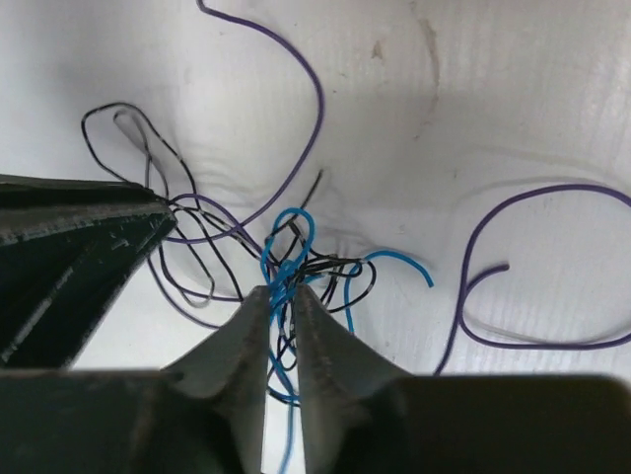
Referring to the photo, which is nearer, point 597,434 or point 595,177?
point 597,434

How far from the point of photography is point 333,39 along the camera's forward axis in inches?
5.51

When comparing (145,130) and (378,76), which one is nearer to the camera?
(378,76)

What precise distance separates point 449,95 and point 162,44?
11.3 centimetres

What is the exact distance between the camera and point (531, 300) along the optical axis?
14.8cm

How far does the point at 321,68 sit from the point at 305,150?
0.097 feet

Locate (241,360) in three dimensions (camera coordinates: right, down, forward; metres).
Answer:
(-0.015, 0.024, 0.081)

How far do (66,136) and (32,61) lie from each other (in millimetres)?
38

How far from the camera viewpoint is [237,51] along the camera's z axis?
155mm

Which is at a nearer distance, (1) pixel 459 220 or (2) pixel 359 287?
(1) pixel 459 220

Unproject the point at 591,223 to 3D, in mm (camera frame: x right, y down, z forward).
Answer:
(82, -4, 132)

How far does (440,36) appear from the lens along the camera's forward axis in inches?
5.05

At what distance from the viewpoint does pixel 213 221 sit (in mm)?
192

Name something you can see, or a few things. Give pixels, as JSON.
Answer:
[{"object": "blue strands", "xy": [291, 247]}]

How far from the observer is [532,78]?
123 mm

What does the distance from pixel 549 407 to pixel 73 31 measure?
0.725 feet

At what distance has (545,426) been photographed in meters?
0.031

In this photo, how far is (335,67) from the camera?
0.143 m
